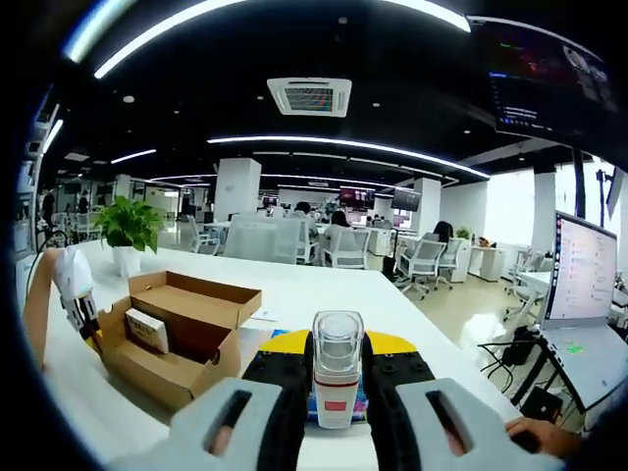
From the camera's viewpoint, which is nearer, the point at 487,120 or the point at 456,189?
the point at 487,120

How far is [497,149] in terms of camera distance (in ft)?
8.925

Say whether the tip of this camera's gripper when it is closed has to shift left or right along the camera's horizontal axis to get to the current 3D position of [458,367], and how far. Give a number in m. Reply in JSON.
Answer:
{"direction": "right", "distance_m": 0.266}

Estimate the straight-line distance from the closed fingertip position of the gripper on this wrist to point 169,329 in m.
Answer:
0.379

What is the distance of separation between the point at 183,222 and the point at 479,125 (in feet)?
21.047

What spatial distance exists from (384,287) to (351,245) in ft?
5.833

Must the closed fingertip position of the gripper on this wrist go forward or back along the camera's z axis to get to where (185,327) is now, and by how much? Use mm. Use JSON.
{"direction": "forward", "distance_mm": 158}

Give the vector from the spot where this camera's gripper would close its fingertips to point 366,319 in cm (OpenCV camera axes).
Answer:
(9.3, 17.5, 43.4)

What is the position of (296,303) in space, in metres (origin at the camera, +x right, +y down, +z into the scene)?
(-0.107, 0.205, 0.634)

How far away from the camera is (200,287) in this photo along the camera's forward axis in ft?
1.419

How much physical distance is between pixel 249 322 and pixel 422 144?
4113 mm

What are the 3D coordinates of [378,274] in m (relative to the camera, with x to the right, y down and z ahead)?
(0.251, 0.182, 1.056)

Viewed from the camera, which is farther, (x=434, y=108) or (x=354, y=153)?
(x=354, y=153)

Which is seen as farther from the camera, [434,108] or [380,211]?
[380,211]

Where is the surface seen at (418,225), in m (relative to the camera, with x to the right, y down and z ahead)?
(2.200, -0.358, 4.844)

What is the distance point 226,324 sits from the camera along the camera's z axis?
0.997 ft

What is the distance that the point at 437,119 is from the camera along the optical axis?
2.393m

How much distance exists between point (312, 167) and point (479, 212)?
4297mm

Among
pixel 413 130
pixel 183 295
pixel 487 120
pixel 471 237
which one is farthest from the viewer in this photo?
pixel 471 237

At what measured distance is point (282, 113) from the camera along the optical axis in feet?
8.241

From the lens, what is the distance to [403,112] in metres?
2.414

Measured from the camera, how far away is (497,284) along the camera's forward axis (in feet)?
10.591

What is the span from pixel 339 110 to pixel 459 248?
287.2 centimetres

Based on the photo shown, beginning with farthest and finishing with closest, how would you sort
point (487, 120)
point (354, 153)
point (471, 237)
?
point (354, 153)
point (471, 237)
point (487, 120)

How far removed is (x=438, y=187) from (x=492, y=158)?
1801mm

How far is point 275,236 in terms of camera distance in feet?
3.887

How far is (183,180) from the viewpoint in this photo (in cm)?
428.3
